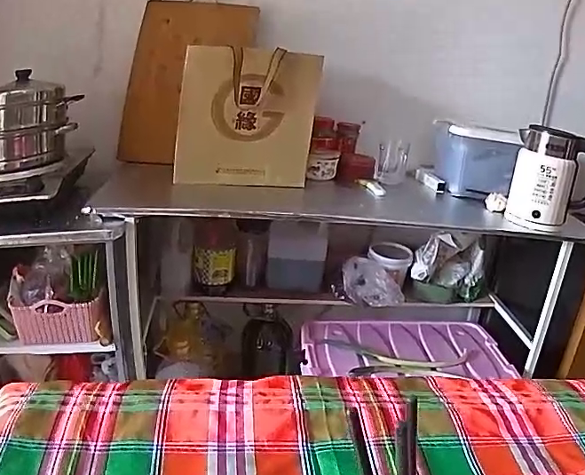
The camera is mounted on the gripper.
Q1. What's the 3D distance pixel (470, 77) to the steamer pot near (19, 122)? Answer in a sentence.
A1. The straight-line distance between pixel (470, 77) and the steamer pot near (19, 122) is 1.19 meters.

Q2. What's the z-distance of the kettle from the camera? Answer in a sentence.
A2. The kettle sits 1.13 meters from the camera.

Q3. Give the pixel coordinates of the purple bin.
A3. (401, 350)

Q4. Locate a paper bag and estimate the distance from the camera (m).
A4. (250, 115), 1.22 meters

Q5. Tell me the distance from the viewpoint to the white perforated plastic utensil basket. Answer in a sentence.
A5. I can't find the white perforated plastic utensil basket in this picture.

